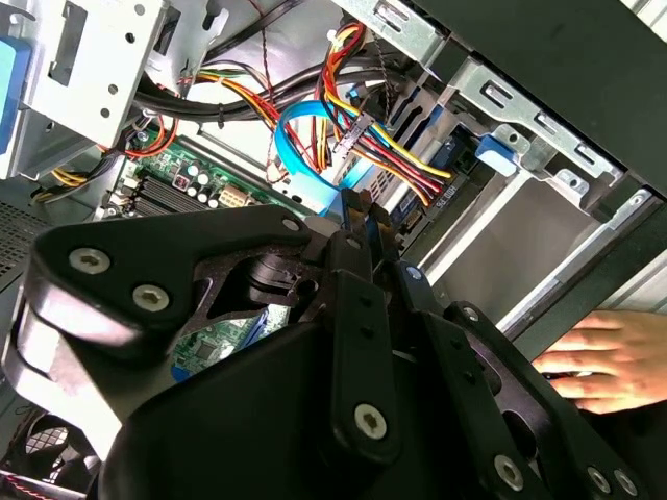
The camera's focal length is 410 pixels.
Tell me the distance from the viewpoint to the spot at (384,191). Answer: about 211 millimeters
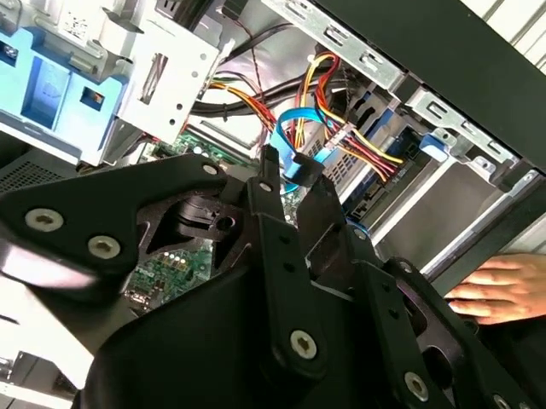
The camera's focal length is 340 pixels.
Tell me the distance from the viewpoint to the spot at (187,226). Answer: about 103 millimeters
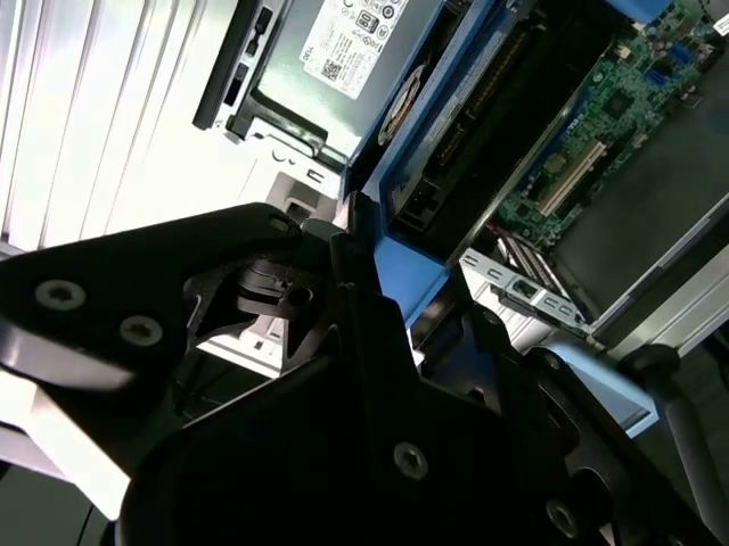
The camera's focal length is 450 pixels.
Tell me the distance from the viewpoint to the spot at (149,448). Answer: about 64 millimeters
